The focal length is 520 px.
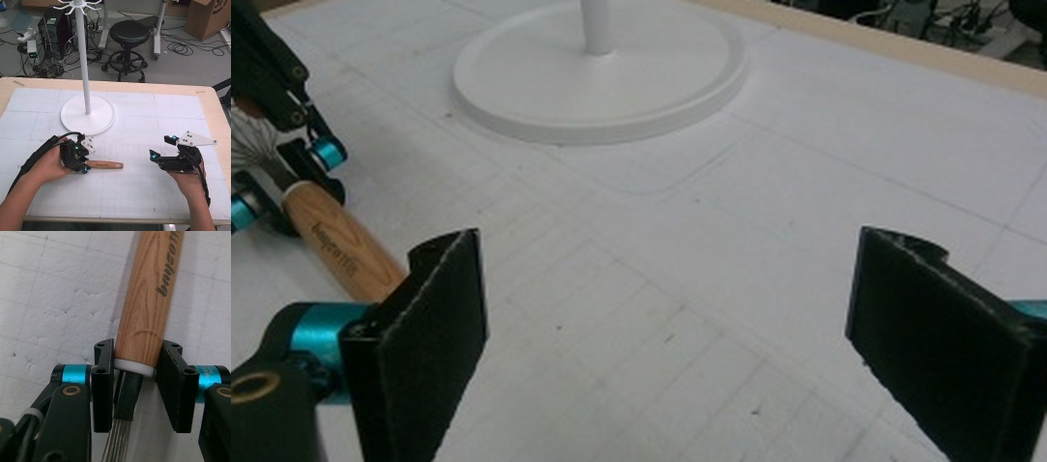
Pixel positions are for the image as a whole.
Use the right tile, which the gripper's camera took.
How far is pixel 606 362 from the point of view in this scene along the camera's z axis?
196mm

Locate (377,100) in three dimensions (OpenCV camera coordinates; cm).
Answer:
(-18.4, -9.1, 35.6)

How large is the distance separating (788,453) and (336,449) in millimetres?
154

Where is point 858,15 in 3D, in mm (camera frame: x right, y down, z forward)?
(593, -585, 1439)

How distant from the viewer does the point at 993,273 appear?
8.73 inches

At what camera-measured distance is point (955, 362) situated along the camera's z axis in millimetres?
79

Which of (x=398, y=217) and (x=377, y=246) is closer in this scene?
(x=377, y=246)

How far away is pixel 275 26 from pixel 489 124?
31.7cm

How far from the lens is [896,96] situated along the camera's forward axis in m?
0.328

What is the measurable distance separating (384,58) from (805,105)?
1.064 feet

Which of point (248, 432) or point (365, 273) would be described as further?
point (365, 273)

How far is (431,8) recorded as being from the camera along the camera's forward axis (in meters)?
0.485

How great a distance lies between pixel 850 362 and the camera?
0.632ft

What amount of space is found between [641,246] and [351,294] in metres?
0.131

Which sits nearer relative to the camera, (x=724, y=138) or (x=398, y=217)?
(x=398, y=217)

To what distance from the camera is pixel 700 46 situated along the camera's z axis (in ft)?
1.217

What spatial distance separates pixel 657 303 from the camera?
21.6 cm

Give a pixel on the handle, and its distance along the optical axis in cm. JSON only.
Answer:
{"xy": [339, 246], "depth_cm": 22.3}
